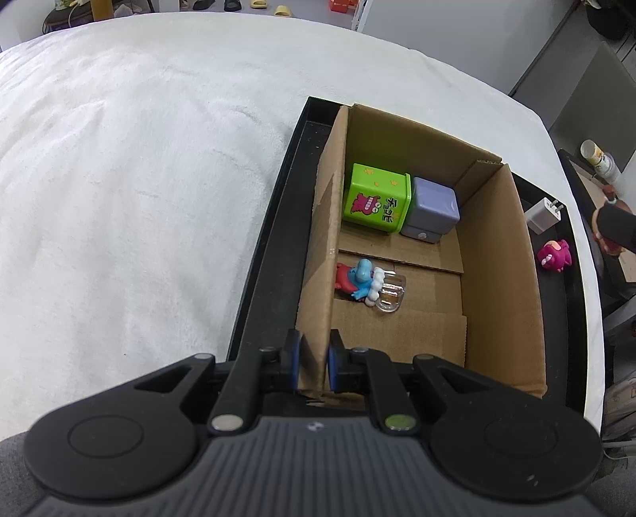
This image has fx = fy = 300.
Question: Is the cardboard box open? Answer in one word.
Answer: Yes

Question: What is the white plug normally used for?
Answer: charging electronic devices

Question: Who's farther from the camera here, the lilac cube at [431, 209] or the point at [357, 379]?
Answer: the lilac cube at [431, 209]

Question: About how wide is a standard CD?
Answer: A standard CD is about 12 centimetres across.

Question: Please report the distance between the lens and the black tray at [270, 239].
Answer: 23.8 cm

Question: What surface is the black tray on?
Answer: a white cloth-covered surface

